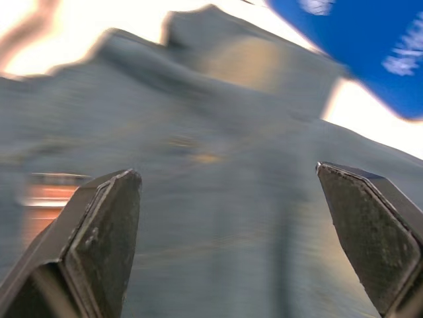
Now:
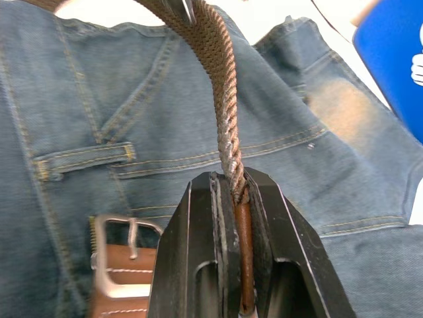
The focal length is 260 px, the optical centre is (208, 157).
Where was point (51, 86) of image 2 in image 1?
[11, 122]
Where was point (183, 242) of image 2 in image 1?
on the gripper
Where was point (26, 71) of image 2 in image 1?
out of view
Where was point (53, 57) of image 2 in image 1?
[10, 104]
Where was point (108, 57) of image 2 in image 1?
[45, 92]
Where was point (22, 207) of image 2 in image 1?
out of view
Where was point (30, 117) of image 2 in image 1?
out of view
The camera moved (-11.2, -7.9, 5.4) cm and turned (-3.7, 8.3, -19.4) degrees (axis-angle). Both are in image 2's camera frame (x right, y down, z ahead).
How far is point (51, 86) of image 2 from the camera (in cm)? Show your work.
Same point in image 1: (11, 122)
Lens distortion: small
Corrected for the turn = (11, 122) rotated by (3.7, -8.3, 19.4) degrees = (-30, 19)
Shift in x = -30 − 51 = -81 px
Pixels from centre = -30 − 208 = -238 px
Depth = (focal length × move right − pixels from centre × move ahead) ÷ shift = (260 × (-11.2) − (-238) × 5.4) ÷ (-81) = (-2912 − (-1285.2)) ÷ (-81) = -1626.8 ÷ (-81) = 20.1 cm
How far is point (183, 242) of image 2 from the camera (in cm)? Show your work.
Same point in image 1: it moves with the camera, so can't triangulate
Estimated depth ≈ 6.0 cm
